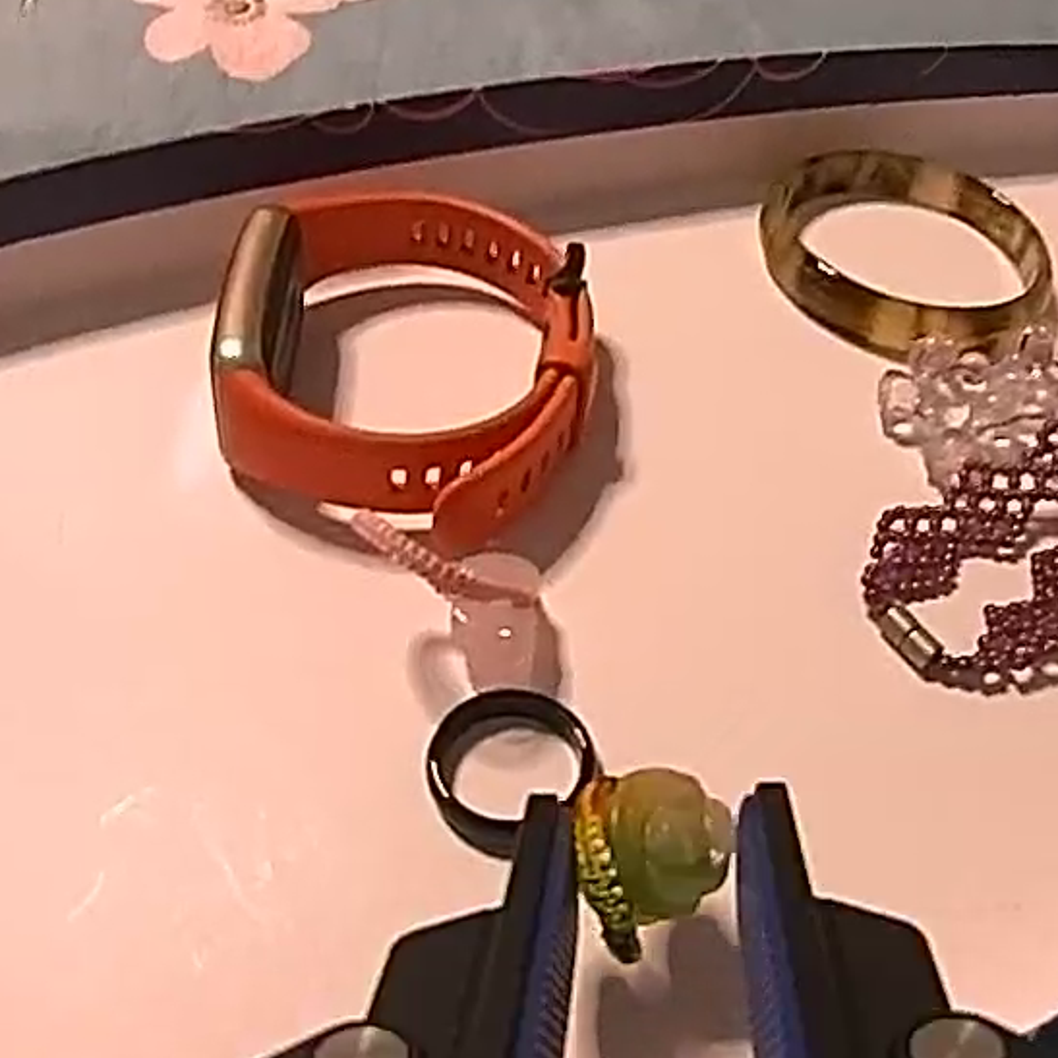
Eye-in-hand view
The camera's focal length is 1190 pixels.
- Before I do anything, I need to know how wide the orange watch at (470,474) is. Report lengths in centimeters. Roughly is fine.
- 6 centimeters
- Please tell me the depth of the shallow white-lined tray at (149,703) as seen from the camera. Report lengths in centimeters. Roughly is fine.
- 16 centimeters
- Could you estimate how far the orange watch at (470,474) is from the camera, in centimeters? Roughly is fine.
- 17 centimeters
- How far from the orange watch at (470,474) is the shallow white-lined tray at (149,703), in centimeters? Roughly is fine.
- 6 centimeters
